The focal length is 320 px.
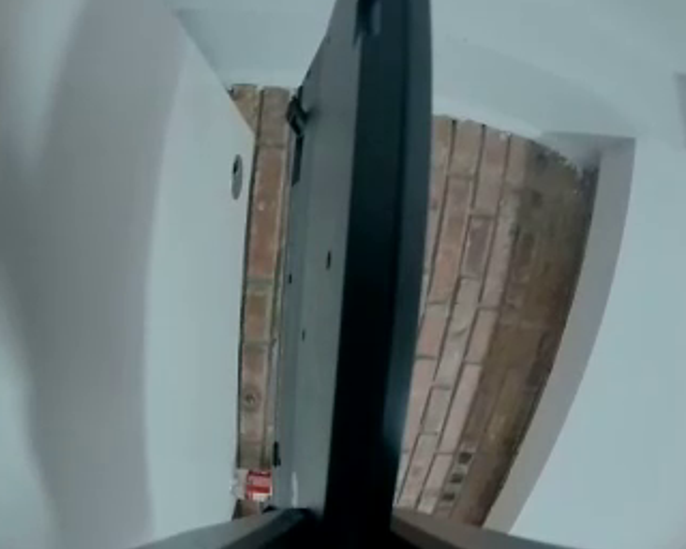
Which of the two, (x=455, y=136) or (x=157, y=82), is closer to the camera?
(x=157, y=82)

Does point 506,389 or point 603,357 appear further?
point 506,389

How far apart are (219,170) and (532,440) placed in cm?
84.7

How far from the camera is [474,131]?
25.41 inches

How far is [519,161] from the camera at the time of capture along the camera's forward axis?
660mm

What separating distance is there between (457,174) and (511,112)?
0.519 ft

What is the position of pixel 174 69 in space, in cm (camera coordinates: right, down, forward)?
(-15.8, -21.1, 28.6)

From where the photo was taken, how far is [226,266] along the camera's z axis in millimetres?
521

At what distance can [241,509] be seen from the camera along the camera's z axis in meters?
0.675

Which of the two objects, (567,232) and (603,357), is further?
(567,232)

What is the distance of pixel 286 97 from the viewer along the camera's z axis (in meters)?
0.606

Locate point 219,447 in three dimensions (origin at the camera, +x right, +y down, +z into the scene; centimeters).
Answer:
(-23.5, 31.9, 52.2)

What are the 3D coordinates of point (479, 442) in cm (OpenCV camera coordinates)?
(36.0, 41.4, 72.2)

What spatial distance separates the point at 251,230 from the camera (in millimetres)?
622

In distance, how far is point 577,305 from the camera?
62.5 cm

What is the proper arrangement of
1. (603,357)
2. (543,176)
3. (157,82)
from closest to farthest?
1. (157,82)
2. (603,357)
3. (543,176)

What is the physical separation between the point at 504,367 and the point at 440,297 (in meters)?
0.246

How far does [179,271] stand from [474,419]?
28.53 inches

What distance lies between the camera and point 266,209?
622mm

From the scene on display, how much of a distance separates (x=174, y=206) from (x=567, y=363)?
0.765 m

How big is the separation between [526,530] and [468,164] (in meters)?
0.874

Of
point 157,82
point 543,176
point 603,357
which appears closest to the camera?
point 157,82

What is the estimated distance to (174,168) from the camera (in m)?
0.314
